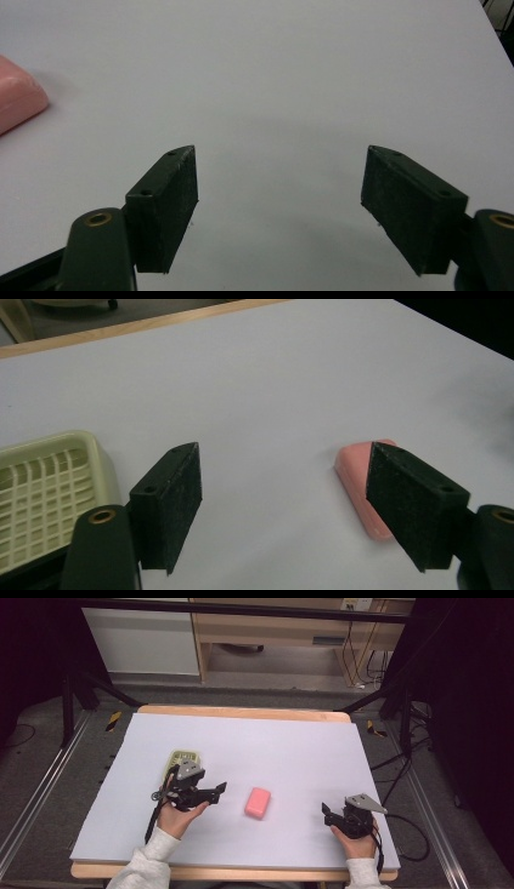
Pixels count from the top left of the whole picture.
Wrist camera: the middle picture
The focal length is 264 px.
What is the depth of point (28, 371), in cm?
29.1
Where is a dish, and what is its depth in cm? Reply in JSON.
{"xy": [43, 494], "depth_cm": 18.7}
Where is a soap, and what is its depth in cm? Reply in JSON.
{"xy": [357, 481], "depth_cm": 20.3}
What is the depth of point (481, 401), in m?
0.314
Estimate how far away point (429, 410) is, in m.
0.298
